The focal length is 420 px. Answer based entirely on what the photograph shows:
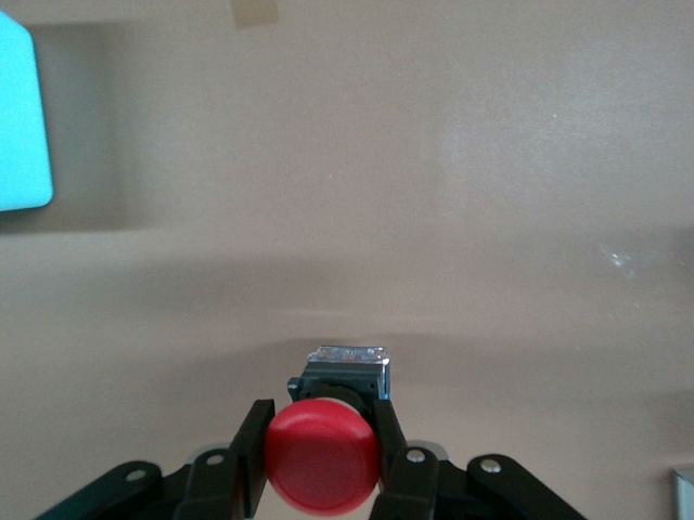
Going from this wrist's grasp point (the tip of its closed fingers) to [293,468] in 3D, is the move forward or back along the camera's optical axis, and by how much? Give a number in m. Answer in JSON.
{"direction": "back", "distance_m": 0.034}

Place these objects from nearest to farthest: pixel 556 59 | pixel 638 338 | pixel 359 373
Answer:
pixel 359 373 < pixel 556 59 < pixel 638 338

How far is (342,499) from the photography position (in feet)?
0.430

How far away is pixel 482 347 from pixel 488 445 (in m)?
0.062

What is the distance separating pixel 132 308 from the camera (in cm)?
24.2

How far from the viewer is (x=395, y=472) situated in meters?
0.108

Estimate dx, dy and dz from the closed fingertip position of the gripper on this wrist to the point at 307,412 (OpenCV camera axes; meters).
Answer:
(-0.003, -0.016, -0.034)

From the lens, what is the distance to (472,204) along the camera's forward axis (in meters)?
0.231

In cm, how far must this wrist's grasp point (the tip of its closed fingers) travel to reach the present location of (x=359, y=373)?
2.5

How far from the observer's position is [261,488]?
0.462ft

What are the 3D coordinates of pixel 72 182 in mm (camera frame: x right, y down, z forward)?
(-155, -46, 232)

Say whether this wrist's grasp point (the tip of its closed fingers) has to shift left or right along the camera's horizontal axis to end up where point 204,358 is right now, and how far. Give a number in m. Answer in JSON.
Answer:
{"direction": "left", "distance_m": 0.075}

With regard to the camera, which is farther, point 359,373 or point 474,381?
point 474,381

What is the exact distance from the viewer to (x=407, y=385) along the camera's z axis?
246mm

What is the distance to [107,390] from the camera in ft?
0.815

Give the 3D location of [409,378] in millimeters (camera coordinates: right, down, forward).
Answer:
(34, 67, 246)

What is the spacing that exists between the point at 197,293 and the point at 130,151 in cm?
8.6

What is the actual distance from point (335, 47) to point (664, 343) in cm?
24.9

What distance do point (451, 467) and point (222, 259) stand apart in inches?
6.58

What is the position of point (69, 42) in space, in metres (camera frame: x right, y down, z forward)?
(-0.149, -0.118, 0.222)

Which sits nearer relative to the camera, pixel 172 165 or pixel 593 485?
pixel 172 165

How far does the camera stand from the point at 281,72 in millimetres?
223

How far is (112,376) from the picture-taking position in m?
0.247

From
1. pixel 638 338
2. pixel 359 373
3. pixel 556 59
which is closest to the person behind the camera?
pixel 359 373

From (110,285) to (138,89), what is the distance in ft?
0.362

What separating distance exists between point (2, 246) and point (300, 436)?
0.727ft

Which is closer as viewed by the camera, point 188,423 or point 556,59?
point 556,59
